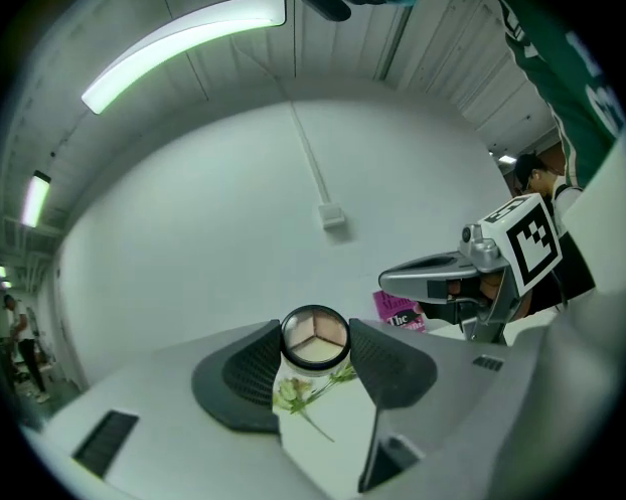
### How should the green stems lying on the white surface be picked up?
Grip them lightly by the stems so they don't get crushed or bent.

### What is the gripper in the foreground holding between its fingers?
A round, black-rimmed makeup compact

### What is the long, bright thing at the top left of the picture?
A ceiling light

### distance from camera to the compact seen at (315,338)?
91 mm

